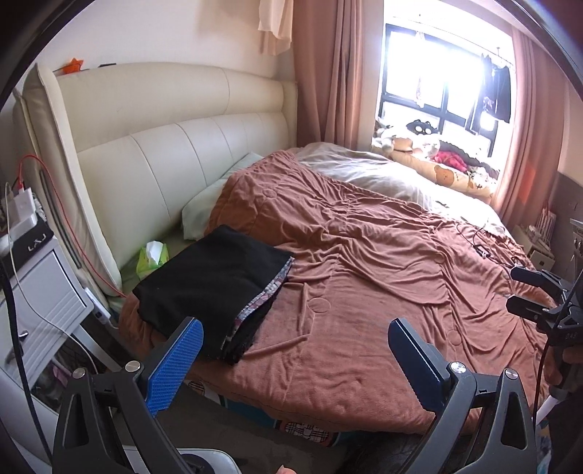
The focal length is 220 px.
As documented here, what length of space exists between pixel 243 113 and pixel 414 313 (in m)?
1.187

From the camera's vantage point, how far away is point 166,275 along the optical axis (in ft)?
1.413

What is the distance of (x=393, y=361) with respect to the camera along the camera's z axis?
15.96 inches

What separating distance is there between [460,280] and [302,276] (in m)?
0.579

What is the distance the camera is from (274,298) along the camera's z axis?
0.518 meters

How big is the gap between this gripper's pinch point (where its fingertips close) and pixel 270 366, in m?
0.315

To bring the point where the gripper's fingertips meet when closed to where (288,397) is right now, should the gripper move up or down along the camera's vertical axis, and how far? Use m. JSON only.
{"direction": "down", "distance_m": 0.224}

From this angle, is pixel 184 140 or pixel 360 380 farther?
pixel 184 140

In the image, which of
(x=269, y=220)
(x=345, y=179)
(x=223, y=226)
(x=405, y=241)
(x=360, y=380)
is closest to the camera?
(x=360, y=380)

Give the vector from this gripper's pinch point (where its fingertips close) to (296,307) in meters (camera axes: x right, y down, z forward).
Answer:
(0.011, 0.095, 0.391)

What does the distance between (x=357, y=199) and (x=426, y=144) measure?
1147mm

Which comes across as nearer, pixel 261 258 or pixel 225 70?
pixel 261 258

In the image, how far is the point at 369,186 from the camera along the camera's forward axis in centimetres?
108.2

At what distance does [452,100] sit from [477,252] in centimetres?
213.2

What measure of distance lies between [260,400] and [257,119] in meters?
1.309

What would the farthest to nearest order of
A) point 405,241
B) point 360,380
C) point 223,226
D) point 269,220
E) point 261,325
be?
point 405,241 > point 269,220 > point 223,226 > point 261,325 > point 360,380

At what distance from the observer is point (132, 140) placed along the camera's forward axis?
1.581 feet

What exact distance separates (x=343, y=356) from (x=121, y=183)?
699mm

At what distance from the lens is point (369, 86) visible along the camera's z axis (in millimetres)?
1299

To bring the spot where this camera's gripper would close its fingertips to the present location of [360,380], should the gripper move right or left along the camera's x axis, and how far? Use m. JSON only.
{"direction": "right", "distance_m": 0.133}

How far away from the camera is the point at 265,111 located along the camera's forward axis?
47.83 inches

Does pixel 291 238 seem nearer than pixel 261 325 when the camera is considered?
No

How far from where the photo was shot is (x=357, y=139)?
156.4 centimetres

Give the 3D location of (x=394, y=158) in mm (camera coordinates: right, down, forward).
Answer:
(814, -752, 1541)

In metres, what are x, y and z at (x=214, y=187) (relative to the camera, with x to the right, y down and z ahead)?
(-0.282, -0.239, 0.762)

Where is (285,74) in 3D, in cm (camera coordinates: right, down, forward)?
(-5.4, -142.4, 136.9)

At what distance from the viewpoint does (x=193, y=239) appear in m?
0.698
